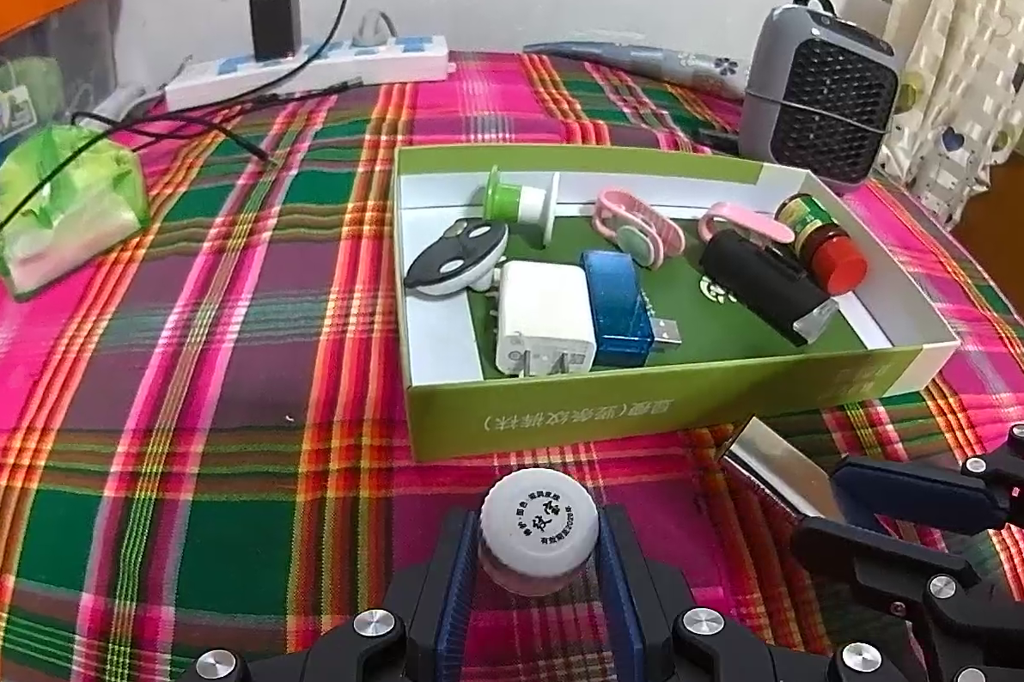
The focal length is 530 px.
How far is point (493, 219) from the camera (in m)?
0.218
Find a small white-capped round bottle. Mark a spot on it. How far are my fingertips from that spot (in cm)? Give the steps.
Where the fingertips would meet: at (530, 523), depth ≈ 13.1 cm
Small white-capped round bottle: at (539, 523), depth ≈ 11.2 cm
Forward = object depth - fingertip depth = 11.2 - 13.1 = -1.9 cm
Right of the fingertips ≈ 0.2 cm
Down from the fingertips ≈ -0.5 cm
Straight-line distance = √(forward² + right² + down²) = √((-1.9)² + 0.2² + (-0.5)²) = 2.0 cm
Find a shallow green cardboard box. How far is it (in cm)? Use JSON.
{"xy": [478, 415], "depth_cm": 14.5}
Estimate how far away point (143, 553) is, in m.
0.125
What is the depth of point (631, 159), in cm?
24.7
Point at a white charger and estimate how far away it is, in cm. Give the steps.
Pixel: (544, 299)
Edges: (497, 316), (592, 320)
Apparent span = √((592 - 497)² + (320 - 316)²) = 95 px
Real span ≈ 3.2 cm
Distance = focal length × real span / apparent span = 530 × 3.2 / 95 = 17.9 cm
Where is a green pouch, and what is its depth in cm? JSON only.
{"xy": [91, 205], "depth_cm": 18.6}
